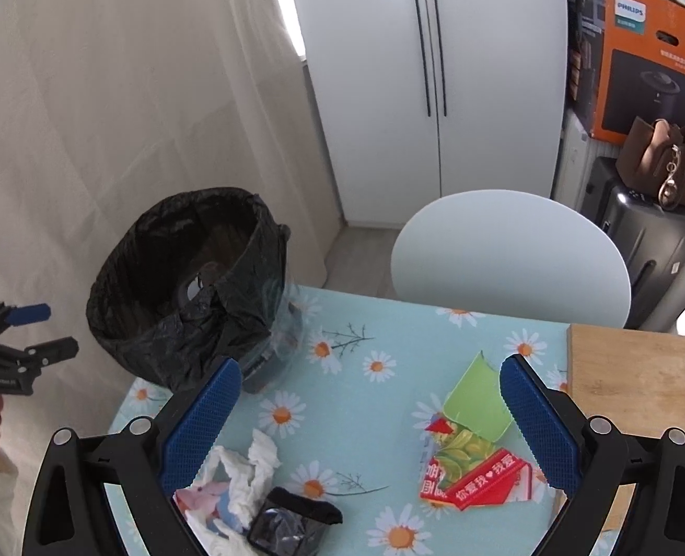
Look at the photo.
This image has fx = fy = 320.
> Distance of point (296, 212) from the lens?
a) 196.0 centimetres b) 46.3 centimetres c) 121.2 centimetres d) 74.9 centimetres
c) 121.2 centimetres
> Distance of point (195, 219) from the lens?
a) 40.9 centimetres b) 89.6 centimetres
a) 40.9 centimetres
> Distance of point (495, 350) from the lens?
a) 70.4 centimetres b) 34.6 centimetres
b) 34.6 centimetres
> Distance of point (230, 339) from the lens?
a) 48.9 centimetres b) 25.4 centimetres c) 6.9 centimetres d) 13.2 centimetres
b) 25.4 centimetres
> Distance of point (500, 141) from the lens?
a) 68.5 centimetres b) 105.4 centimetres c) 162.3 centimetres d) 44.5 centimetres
b) 105.4 centimetres
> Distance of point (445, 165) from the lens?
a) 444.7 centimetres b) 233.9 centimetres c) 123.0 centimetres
c) 123.0 centimetres
